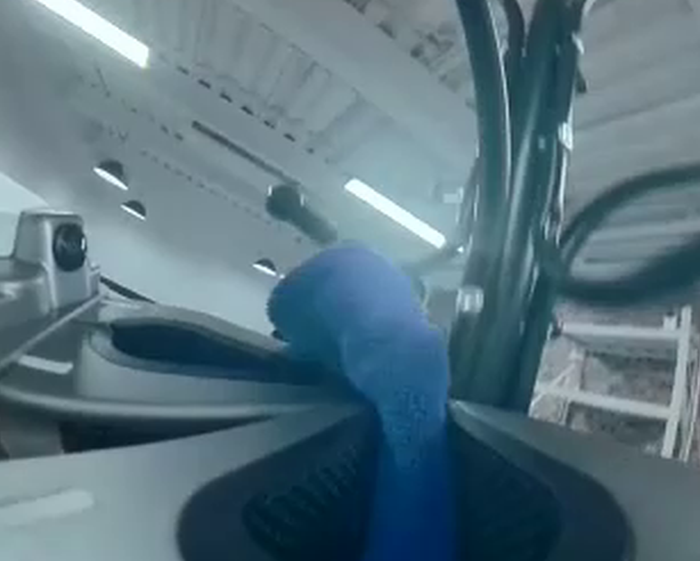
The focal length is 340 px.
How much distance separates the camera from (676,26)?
84.7 centimetres

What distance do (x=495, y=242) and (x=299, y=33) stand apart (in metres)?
1.969

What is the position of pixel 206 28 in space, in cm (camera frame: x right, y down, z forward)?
(-120.4, -189.3, 224.1)

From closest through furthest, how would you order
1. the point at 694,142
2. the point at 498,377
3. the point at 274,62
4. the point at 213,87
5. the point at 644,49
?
the point at 498,377 → the point at 644,49 → the point at 694,142 → the point at 274,62 → the point at 213,87

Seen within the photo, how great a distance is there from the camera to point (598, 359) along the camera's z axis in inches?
89.14

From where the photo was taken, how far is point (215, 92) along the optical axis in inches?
122.04

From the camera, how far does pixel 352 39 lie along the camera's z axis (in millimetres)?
1648

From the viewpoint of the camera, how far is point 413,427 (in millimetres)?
98

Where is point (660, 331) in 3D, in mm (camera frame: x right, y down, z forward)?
(1735, 356, 1491)

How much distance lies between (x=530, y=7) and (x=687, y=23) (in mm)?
763

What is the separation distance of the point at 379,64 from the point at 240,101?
1.895m

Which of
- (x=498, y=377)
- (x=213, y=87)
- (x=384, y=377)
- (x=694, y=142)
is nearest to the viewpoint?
(x=384, y=377)

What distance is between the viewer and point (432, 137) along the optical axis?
6.522ft

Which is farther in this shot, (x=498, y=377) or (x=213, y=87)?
(x=213, y=87)

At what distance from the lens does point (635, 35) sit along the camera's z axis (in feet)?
3.320

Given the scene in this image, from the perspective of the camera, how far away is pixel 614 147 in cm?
170.7

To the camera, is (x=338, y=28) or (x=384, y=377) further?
(x=338, y=28)

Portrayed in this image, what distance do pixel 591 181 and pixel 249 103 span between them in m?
3.110

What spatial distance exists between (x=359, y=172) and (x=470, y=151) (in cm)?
161.0

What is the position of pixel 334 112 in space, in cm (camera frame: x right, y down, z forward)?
(-16.8, -138.6, 268.7)

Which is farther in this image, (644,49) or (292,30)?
(292,30)

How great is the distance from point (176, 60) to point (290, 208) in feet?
11.947

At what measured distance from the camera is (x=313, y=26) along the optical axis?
1.560 metres
